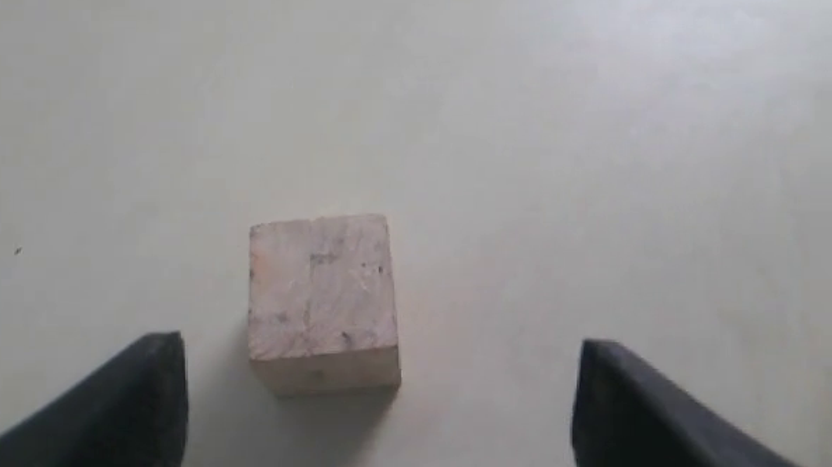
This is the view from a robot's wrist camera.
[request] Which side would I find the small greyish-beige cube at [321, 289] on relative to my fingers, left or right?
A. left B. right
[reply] A
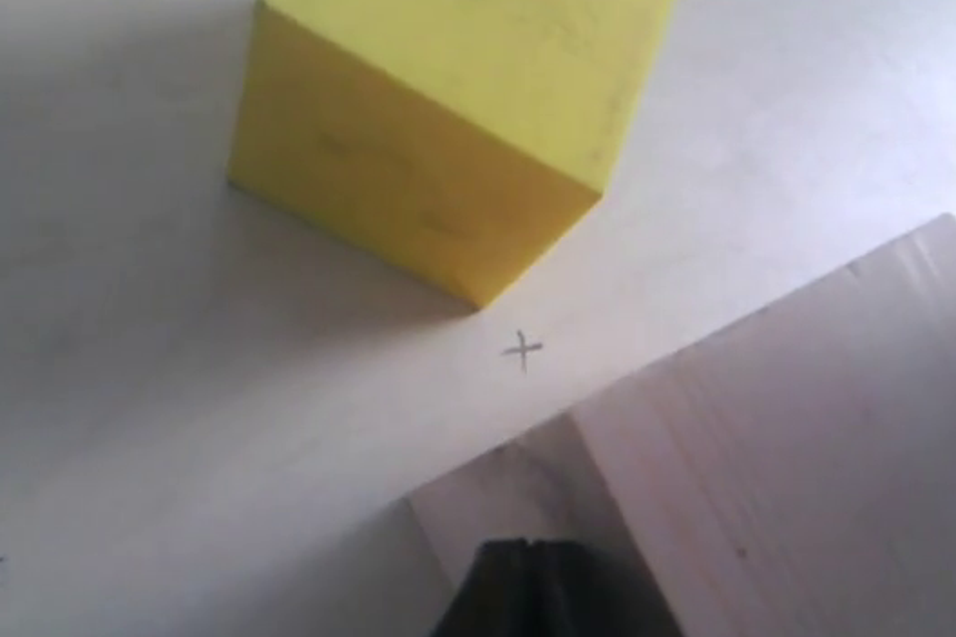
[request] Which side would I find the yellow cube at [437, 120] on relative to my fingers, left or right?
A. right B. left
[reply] B
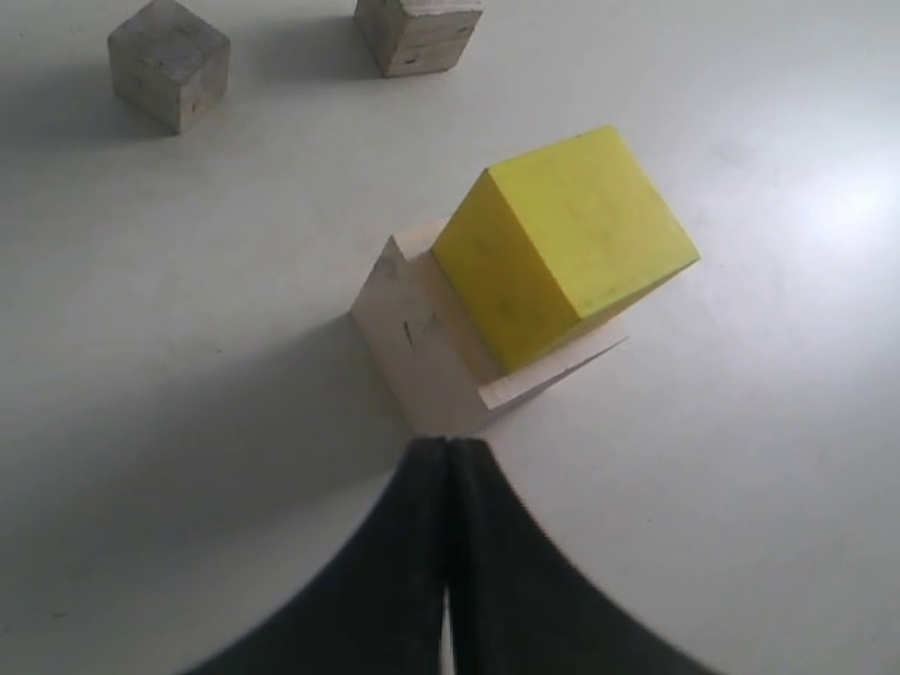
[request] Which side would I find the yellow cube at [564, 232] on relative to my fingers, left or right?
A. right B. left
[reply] A
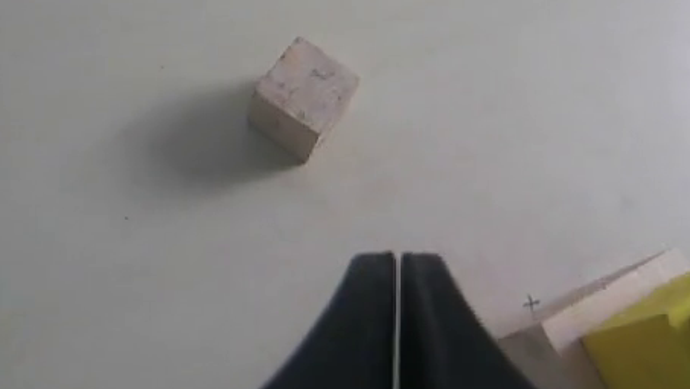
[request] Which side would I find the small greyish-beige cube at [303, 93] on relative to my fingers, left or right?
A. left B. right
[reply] A
